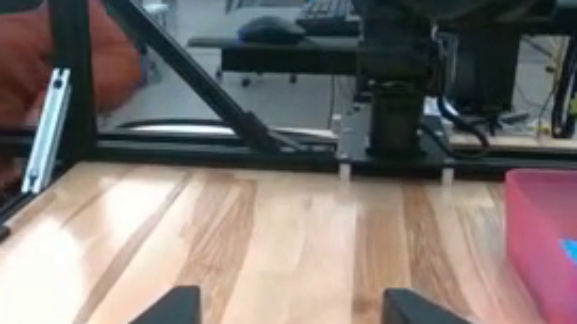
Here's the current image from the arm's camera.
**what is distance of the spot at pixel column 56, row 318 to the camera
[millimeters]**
440 mm

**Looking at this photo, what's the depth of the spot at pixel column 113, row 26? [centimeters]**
82.2 cm

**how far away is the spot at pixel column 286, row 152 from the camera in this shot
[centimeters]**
70.6 cm

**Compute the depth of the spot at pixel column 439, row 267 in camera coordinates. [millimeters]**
525 mm

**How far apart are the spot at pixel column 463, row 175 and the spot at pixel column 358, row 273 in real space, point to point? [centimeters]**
22.5 cm

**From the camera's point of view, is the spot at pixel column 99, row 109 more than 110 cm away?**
no

